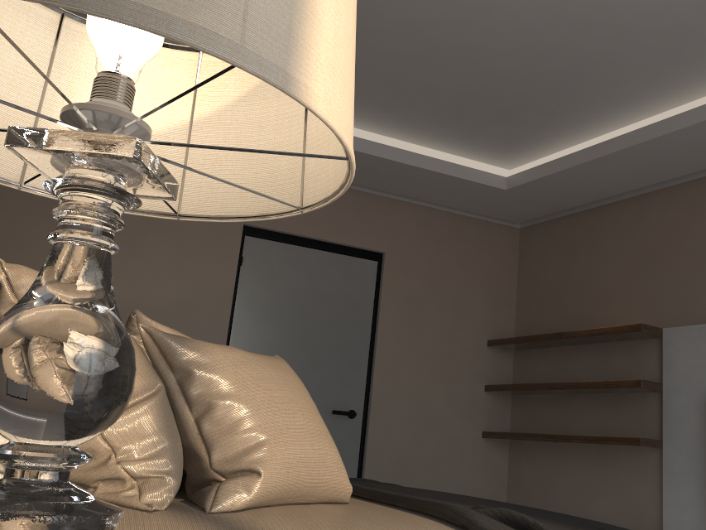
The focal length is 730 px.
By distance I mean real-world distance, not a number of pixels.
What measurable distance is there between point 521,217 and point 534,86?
64.9 inches

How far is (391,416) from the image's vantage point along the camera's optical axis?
489 cm

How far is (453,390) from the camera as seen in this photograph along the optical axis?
5090 mm

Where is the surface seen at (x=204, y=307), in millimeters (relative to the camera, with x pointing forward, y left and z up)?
(4594, 912, -263)

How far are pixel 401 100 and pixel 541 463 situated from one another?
2597 mm

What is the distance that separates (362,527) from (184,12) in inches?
47.5

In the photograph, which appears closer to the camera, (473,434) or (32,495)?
(32,495)

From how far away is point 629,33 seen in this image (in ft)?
10.6

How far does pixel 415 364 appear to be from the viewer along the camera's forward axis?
16.5 feet

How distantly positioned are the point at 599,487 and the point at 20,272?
3.92m

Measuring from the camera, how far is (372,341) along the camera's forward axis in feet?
16.4

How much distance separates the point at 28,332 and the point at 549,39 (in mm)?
3198

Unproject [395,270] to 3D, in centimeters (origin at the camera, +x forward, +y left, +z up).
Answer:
(511, -30, -4)

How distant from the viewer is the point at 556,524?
1.68 m

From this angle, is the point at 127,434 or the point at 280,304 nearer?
the point at 127,434

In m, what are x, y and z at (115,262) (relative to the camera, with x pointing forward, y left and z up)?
(4.47, 1.40, 0.02)

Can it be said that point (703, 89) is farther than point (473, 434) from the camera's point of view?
No

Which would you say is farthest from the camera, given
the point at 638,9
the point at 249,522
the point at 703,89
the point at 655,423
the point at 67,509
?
the point at 655,423

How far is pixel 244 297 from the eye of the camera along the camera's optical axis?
187 inches

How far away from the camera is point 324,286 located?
4.96 meters

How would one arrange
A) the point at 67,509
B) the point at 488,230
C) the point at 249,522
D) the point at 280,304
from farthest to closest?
the point at 488,230, the point at 280,304, the point at 249,522, the point at 67,509

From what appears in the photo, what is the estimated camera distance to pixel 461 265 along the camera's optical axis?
5.31m

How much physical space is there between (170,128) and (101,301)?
0.36 m
